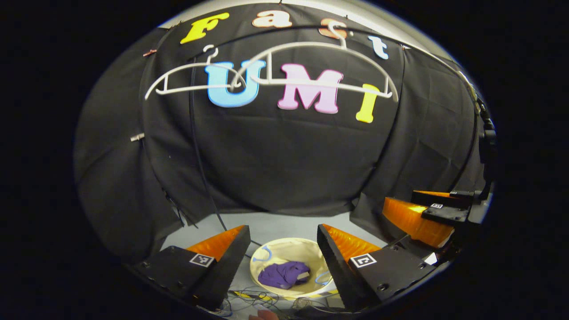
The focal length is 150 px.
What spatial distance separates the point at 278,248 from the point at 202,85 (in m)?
1.019

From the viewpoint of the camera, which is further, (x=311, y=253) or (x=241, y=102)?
(x=241, y=102)

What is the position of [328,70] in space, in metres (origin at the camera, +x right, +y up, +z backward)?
(0.229, 0.541, -0.560)

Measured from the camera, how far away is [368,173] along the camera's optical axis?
990 mm

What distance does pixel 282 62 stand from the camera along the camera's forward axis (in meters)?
0.534

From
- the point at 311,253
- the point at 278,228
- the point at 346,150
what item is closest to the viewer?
the point at 311,253

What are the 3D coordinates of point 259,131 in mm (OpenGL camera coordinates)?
(-129, 183, -726)

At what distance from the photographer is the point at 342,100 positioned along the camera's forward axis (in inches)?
26.40

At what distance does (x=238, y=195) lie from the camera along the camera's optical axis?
3.176 ft

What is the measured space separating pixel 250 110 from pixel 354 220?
1.411m

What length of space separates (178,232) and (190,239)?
0.158 m

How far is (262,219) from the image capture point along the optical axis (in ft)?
3.775

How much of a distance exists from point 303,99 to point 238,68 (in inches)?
15.41

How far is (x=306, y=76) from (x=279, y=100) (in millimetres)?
199

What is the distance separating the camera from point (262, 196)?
0.990 meters

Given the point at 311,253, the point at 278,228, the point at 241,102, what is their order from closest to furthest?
the point at 311,253
the point at 241,102
the point at 278,228

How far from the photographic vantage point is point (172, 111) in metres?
0.603

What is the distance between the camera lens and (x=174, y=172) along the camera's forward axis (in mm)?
836

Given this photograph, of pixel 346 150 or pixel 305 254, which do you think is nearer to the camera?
pixel 305 254

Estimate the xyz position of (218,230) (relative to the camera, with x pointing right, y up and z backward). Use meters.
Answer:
(-0.543, -0.647, -0.964)

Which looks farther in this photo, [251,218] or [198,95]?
[251,218]

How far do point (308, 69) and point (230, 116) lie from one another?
489mm

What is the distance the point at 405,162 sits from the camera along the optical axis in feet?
2.454
